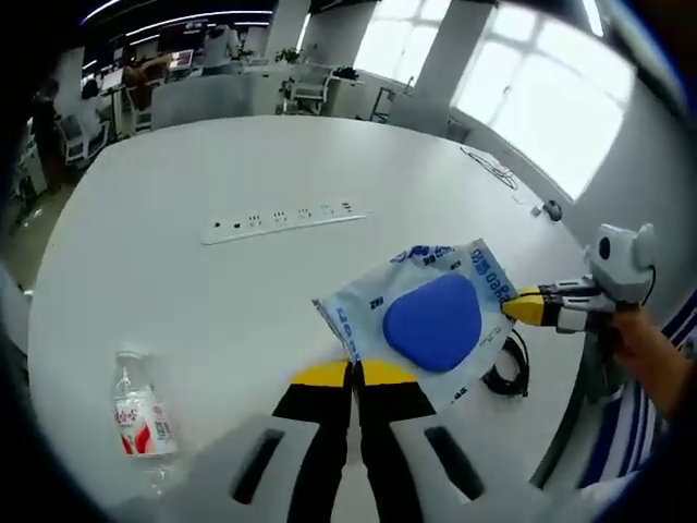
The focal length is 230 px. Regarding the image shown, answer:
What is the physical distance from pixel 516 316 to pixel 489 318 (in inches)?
1.23

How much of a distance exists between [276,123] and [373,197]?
0.464 metres

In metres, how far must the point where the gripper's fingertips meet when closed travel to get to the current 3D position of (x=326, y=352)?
0.125

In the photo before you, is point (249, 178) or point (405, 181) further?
point (405, 181)

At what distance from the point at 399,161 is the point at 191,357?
682 mm

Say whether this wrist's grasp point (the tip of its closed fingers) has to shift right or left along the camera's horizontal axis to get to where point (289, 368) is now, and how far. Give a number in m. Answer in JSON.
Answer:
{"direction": "left", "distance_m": 0.065}

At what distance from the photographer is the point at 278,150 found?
0.495 meters

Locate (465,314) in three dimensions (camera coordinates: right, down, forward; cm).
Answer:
(9.6, 4.8, 17.8)

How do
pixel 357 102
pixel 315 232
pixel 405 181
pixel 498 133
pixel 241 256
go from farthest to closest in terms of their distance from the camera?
pixel 357 102
pixel 498 133
pixel 405 181
pixel 315 232
pixel 241 256

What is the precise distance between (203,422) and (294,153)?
1.818 ft

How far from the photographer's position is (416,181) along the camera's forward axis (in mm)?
584

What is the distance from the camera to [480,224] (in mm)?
541

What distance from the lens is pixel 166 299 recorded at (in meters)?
0.205

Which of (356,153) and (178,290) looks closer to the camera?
(178,290)

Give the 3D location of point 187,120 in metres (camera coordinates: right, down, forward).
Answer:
(-0.632, -0.524, 0.571)

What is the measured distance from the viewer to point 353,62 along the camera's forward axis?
311.8cm

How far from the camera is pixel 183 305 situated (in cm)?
21.0

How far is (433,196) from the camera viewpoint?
553mm

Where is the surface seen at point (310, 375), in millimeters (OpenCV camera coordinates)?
(-21, 54, 96)

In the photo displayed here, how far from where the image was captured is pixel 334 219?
38.1 centimetres

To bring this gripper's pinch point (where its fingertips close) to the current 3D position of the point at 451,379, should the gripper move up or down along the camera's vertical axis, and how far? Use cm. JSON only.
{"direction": "down", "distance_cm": 4.4}

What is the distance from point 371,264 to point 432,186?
382mm

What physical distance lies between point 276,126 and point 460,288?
69.6cm

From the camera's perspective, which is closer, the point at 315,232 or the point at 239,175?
the point at 315,232

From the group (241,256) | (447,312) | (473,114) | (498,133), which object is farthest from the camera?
(473,114)

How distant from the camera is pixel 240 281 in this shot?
257 millimetres

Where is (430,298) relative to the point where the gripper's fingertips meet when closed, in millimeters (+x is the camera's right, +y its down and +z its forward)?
(62, -20, 49)
